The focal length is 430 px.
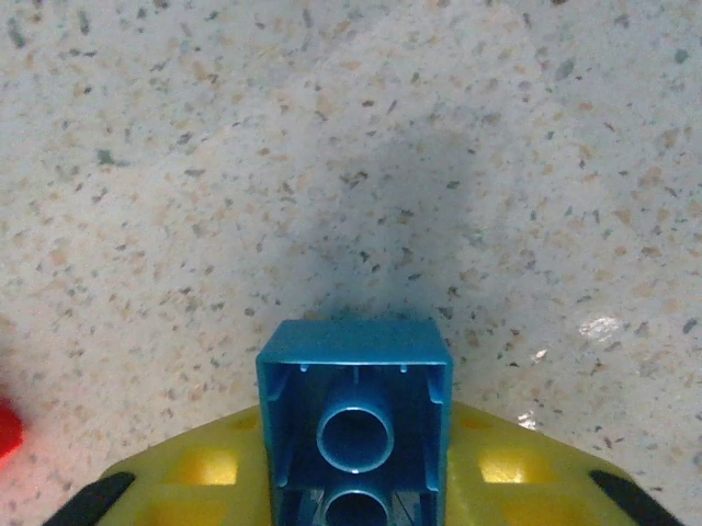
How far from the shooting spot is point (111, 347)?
0.104 m

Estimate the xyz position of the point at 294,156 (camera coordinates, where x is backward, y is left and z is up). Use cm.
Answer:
(-9.1, 1.2, 2.4)

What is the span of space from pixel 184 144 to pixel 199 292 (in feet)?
0.109

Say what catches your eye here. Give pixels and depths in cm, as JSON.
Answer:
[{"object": "blue brick", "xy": [353, 438], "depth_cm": 8.0}]

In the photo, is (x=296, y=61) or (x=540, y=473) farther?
(x=296, y=61)

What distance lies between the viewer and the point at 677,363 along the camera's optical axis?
91 millimetres

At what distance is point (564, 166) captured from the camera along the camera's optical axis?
8.6cm

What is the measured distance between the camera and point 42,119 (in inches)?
3.78

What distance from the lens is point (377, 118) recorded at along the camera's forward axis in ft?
0.290

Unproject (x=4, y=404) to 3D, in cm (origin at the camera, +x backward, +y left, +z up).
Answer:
(-11.1, 9.1, -3.6)

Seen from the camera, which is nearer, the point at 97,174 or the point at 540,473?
the point at 540,473

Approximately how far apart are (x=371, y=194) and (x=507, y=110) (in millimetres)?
32

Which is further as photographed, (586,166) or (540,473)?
(586,166)

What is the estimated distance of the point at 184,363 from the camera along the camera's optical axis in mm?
103

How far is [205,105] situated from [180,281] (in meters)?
0.040

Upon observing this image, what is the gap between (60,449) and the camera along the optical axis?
11.1cm

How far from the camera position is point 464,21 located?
83mm

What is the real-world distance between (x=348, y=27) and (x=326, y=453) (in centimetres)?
8.1
